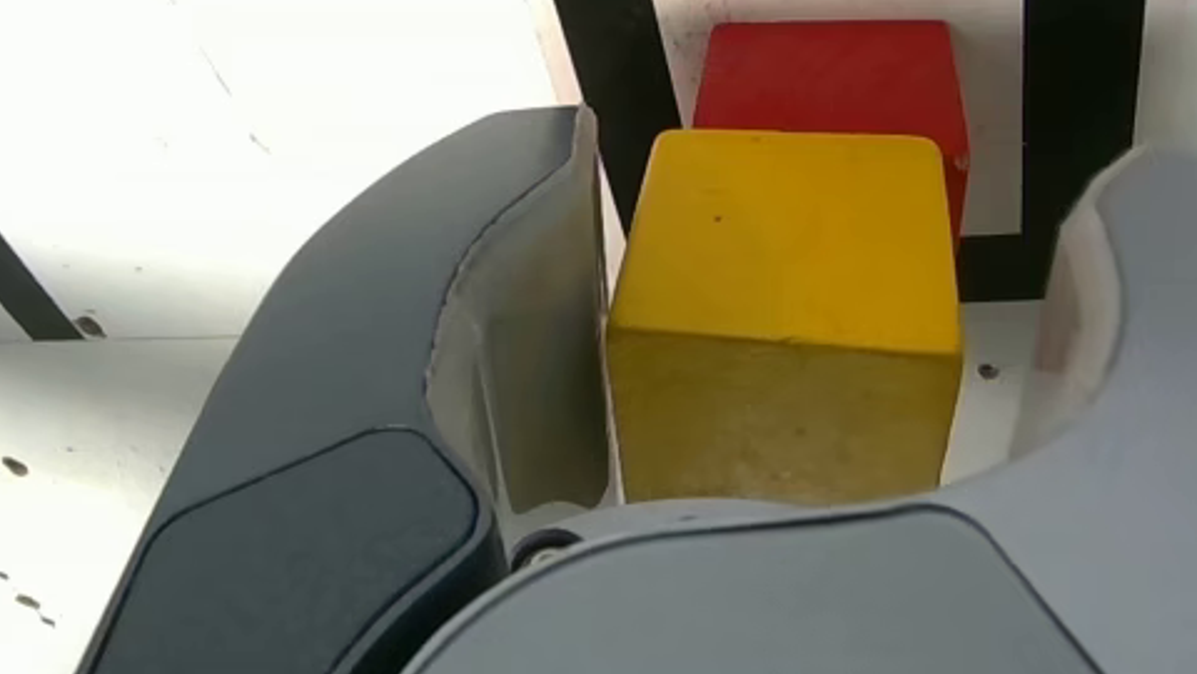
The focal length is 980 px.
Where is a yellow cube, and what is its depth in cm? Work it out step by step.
Location: (781, 328)
Opposite edges: (612, 312), (958, 322)
Apparent span = sqrt((958 - 612)**2 + (322 - 312)**2) = 346 px
Physical span ~ 3.9 cm
Distance from the camera = focal length * physical span / apparent span = 980 * 3.9 / 346 = 11.0 cm
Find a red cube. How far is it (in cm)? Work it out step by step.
Location: (816, 78)
Opposite edges: (701, 76), (965, 133)
Apparent span = sqrt((965 - 701)**2 + (133 - 76)**2) = 270 px
Physical span ~ 4.3 cm
Distance from the camera = focal length * physical span / apparent span = 980 * 4.3 / 270 = 15.6 cm
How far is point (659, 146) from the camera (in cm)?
13.9
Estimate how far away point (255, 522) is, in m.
0.071
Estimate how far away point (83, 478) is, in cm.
33.5
